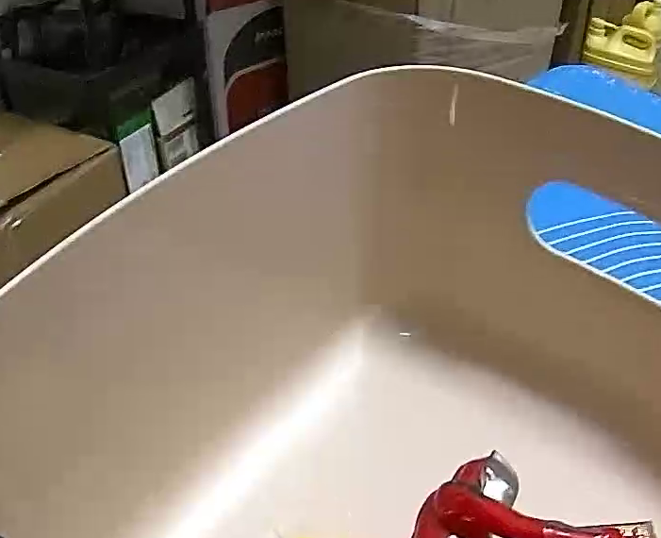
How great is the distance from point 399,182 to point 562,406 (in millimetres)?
109

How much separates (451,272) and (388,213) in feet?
0.114

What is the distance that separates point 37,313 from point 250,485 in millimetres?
115

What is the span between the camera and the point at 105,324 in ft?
0.611

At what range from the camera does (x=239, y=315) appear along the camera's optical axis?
0.767ft

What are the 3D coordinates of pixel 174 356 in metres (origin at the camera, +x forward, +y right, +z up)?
(0.214, -0.048, -0.026)

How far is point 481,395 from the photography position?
0.919 feet

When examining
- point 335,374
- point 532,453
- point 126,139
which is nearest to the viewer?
point 532,453

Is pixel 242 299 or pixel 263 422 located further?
pixel 263 422

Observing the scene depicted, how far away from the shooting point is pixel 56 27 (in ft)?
3.090

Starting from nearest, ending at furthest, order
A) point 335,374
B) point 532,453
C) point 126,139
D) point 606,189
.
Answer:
point 606,189, point 532,453, point 335,374, point 126,139

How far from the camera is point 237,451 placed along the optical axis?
250mm

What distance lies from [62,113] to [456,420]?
35.21 inches

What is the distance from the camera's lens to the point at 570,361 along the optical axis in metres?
0.266

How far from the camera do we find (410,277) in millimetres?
288

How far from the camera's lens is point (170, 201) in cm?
19.1

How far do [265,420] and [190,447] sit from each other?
36 millimetres

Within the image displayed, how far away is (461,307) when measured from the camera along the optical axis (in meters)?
0.285

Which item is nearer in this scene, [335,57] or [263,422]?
[263,422]

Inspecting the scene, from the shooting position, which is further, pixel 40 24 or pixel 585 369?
pixel 40 24

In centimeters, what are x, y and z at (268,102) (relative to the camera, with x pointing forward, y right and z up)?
(111.9, -9.7, 27.2)

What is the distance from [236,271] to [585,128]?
125mm

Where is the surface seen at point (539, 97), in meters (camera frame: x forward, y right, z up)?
(0.231, 0.070, 0.061)
